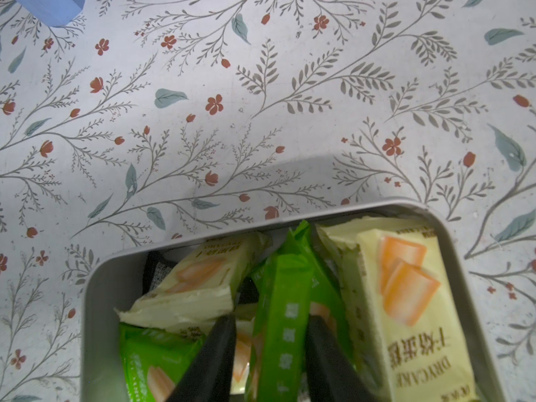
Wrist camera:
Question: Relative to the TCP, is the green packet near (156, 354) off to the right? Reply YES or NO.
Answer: NO

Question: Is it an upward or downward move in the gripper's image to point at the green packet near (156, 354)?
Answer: down

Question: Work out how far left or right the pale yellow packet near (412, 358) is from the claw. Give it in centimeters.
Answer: 5.6 centimetres right

